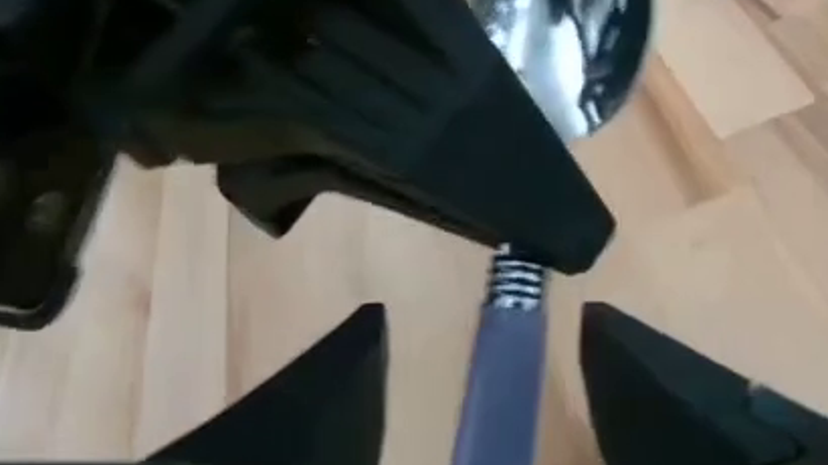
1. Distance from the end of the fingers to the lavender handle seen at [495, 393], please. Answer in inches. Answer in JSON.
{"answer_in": 0.5}
